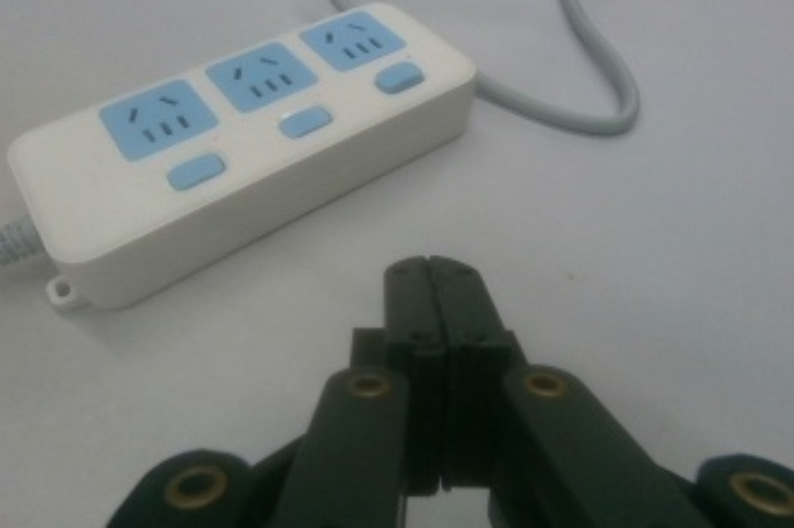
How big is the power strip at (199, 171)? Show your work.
Actual size ≈ 16.3 cm
Endpoints: (40, 232), (473, 67)
Size in pixels = √((473 - 40)² + (232 - 67)²) = 463 px
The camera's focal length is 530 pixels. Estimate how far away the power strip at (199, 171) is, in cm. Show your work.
Distance from the camera = focal length × actual size / size in pixels = 530 × 16.3 / 463 = 18.7 cm
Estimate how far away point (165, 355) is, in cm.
16.8
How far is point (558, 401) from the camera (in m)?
0.068
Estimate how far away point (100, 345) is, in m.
0.169
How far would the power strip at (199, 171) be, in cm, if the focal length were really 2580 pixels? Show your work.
Distance from the camera = focal length × actual size / size in pixels = 2580 × 16.3 / 463 = 90.8 cm
